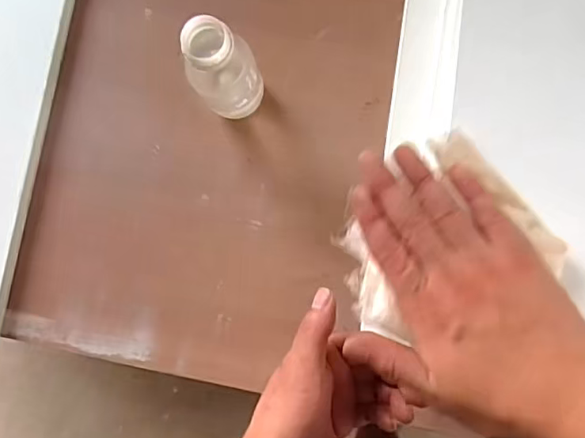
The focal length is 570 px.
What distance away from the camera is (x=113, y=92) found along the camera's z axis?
1.969 ft

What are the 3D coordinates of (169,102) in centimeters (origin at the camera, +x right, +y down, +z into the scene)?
(-12.8, -12.1, 59.3)

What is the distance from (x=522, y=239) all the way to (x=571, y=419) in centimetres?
10.3

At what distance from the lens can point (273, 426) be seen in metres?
0.353

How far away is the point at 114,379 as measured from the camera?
1.376 m

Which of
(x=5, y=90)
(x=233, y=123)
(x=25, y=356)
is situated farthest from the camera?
(x=25, y=356)

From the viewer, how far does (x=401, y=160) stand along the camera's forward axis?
1.152 feet

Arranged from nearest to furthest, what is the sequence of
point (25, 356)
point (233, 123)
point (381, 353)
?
point (381, 353) → point (233, 123) → point (25, 356)

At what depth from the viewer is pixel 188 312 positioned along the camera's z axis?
586 millimetres

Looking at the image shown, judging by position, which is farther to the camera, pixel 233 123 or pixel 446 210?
pixel 233 123

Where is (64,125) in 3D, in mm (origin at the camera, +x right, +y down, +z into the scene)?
(-242, -100, 606)

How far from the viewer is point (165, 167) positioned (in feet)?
1.947

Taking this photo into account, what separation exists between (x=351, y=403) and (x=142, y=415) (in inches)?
44.98

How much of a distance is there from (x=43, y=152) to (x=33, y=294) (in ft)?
0.494

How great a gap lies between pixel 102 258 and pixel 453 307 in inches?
15.51

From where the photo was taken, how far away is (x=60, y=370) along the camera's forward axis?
1.344 metres

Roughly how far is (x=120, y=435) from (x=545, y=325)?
1318 mm

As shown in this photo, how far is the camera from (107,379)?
1372 millimetres

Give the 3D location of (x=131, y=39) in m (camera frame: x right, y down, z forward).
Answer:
(-0.169, -0.188, 0.596)

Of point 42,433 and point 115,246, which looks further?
point 42,433

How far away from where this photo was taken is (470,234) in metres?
0.346

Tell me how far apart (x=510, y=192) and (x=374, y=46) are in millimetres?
275

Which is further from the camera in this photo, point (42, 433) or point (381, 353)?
point (42, 433)
